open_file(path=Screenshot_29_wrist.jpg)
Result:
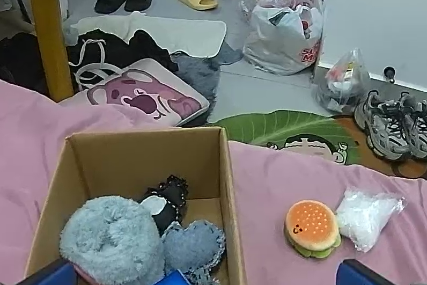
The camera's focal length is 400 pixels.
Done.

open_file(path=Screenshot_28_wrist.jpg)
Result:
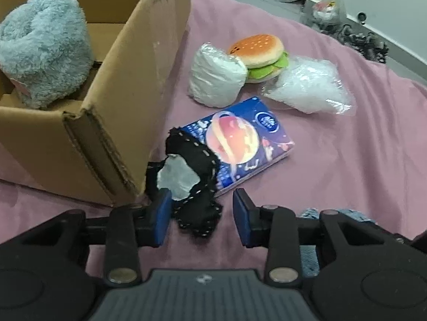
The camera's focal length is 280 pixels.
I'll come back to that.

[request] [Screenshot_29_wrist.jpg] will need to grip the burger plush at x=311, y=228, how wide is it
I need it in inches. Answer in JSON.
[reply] {"answer_in": 2.1}
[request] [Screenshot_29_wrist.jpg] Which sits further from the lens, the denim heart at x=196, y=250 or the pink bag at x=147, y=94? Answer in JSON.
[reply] {"answer": "pink bag"}
